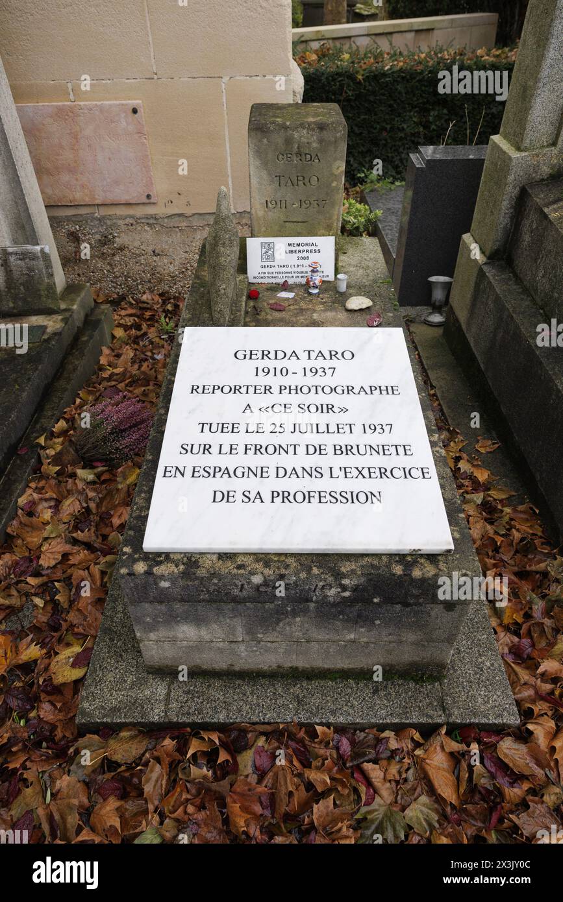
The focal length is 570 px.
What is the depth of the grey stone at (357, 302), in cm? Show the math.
Endpoints: (344, 305), (372, 301)
Real size ≈ 17.4 cm
Size in pixels = √((372 − 344)² + (305 − 301)²) = 28 px
Distance from the camera = focal length × real size / size in pixels = 570 × 17.4 / 28 = 354.2 cm
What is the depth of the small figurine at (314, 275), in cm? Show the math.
Endpoints: (317, 261), (311, 294)
Real size ≈ 22.8 cm
Size in pixels = √((317 − 311)² + (294 − 261)²) = 34 px
Distance from the camera = focal length × real size / size in pixels = 570 × 22.8 / 34 = 382.2 cm
